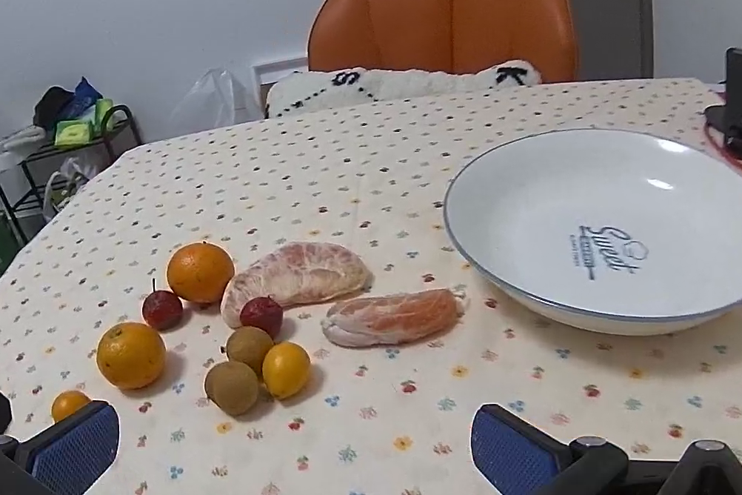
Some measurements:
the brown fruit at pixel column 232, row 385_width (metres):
0.027
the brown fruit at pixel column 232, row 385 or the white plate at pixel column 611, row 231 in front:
brown fruit
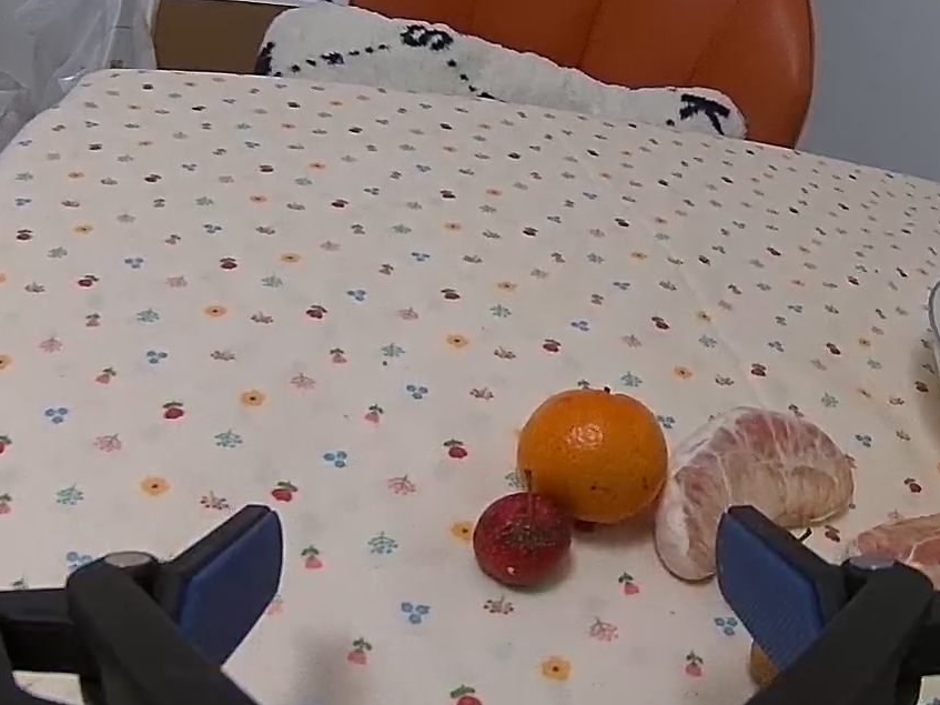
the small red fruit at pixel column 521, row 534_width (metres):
0.025
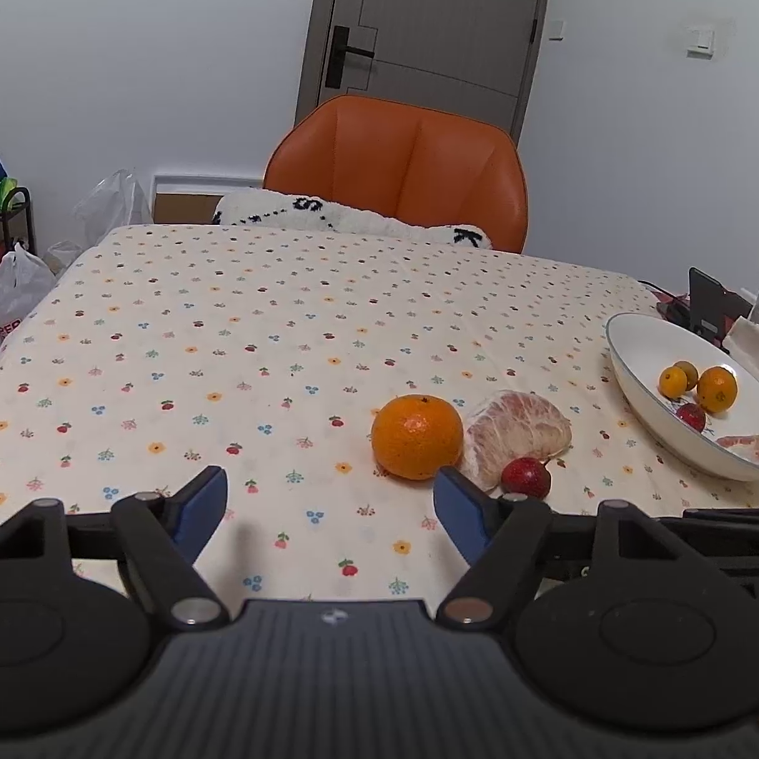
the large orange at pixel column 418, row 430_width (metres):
0.043
